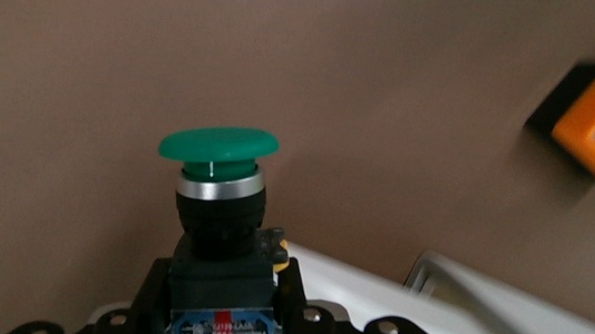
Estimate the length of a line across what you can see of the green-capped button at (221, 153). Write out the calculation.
Real size ≈ 3.4 cm
Edges: (165, 158), (276, 150)
Apparent size = √((276 − 165)² + (158 − 150)²) = 111 px
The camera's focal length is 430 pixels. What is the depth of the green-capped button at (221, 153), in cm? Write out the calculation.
Depth = focal length × real size / apparent size = 430 × 3.4 / 111 = 13.2 cm
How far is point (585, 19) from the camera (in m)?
0.354
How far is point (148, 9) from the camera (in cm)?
32.6
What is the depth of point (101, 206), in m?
0.345
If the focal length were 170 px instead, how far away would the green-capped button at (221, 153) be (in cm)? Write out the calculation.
Depth = focal length × real size / apparent size = 170 × 3.4 / 111 = 5.2 cm
